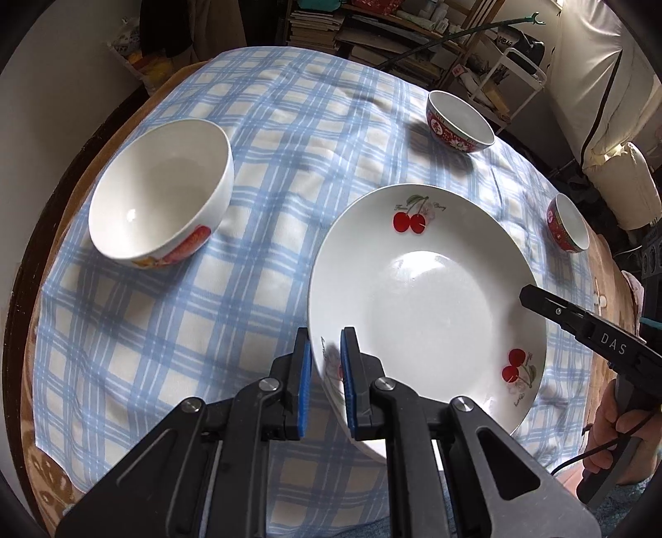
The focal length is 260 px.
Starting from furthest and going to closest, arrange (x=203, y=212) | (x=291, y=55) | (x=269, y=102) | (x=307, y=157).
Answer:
(x=291, y=55), (x=269, y=102), (x=307, y=157), (x=203, y=212)

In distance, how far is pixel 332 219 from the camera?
229 mm

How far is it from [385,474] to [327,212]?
0.253 m

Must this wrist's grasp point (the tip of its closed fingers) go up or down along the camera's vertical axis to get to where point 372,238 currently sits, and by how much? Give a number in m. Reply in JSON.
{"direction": "up", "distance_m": 0.054}

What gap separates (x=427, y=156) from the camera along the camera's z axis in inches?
11.13

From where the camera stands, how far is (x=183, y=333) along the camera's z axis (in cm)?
17.8

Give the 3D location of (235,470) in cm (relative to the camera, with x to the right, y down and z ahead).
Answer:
(-2.2, 4.7, 4.3)

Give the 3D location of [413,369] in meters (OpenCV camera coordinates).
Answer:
(0.054, 0.063, 0.145)

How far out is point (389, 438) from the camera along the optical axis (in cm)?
6.1

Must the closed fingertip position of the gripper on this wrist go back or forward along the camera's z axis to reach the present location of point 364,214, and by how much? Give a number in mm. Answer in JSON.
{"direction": "forward", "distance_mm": 25}

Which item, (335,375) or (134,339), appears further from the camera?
(134,339)

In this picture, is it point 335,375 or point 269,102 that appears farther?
point 269,102

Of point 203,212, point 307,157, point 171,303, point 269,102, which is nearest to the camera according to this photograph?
point 203,212

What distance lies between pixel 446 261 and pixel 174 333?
0.728 ft

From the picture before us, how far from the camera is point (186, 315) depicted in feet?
0.596

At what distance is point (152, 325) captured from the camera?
17.1 cm

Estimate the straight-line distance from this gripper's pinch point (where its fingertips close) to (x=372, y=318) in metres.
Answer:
0.036

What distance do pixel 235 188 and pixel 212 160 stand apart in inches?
1.57

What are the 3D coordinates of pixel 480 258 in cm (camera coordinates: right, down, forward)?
(12.5, -0.9, 18.2)

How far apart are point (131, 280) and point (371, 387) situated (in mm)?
216

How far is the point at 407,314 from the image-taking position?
0.158 m

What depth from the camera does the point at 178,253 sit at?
152mm

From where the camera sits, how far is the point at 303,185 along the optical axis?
22.9 cm

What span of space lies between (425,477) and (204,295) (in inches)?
7.65

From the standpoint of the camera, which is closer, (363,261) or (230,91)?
(363,261)

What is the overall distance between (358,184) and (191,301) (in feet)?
0.627

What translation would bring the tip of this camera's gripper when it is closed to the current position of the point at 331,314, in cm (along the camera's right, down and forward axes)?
(0.2, -1.1, 0.3)
